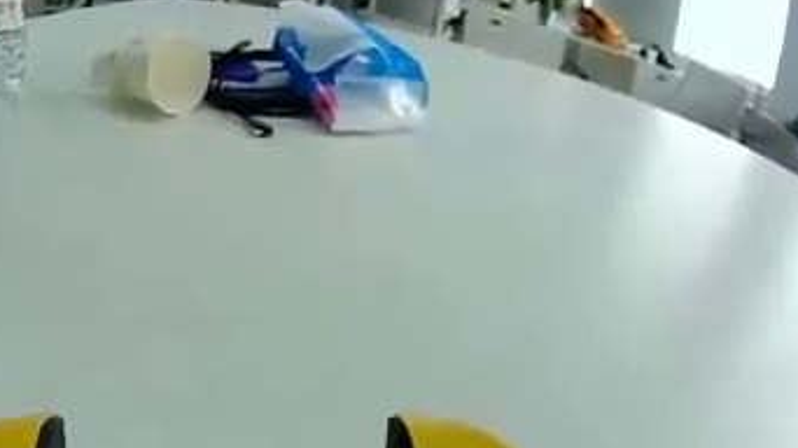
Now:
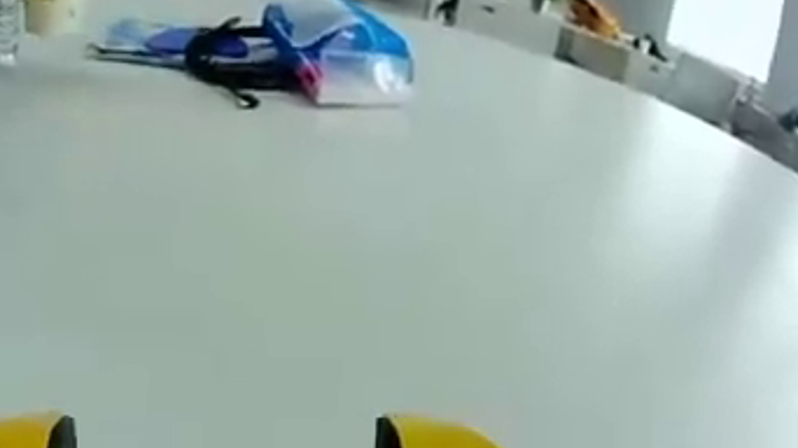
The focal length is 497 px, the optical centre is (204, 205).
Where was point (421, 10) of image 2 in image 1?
[428, 26]
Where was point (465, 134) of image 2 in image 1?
[475, 155]
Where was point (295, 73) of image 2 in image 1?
[309, 100]
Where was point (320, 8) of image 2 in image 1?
[333, 31]
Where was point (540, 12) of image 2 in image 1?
[546, 25]
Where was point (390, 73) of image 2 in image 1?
[405, 98]
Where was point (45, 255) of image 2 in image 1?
[56, 287]
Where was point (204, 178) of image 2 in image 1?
[214, 207]
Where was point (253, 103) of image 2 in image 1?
[266, 132]
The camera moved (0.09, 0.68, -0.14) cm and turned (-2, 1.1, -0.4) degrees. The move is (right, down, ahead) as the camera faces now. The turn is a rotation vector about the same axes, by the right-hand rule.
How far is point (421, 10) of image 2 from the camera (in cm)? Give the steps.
Match in image 1: (428, 26)
Lens distortion: too large to triangulate
Estimated depth ≈ 257.3 cm
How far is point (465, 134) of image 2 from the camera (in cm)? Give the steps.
Match in image 1: (475, 155)
Lens distortion: too large to triangulate
Estimated depth ≈ 39.8 cm
